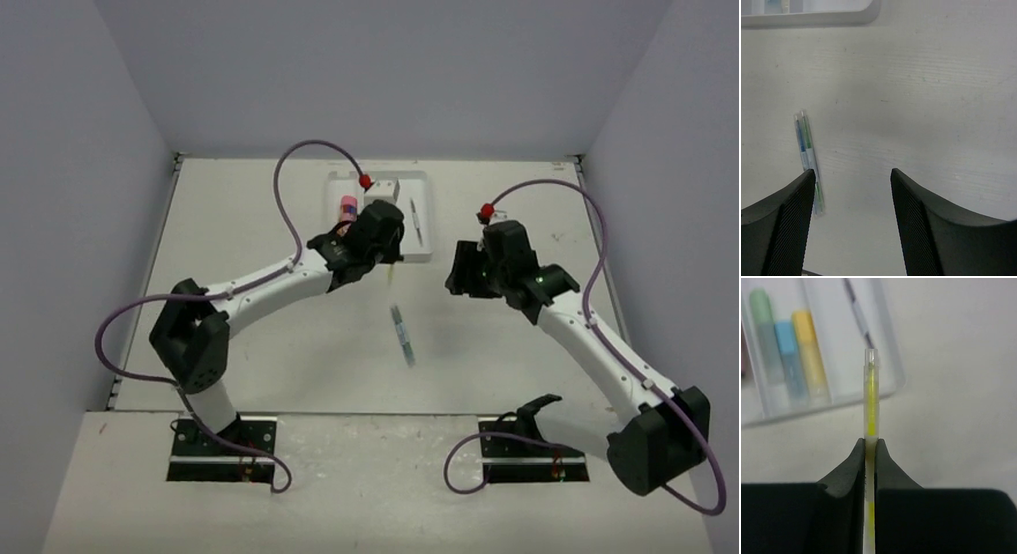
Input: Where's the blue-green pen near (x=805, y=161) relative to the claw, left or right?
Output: left
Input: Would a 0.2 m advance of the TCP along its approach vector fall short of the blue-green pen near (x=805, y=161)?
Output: no
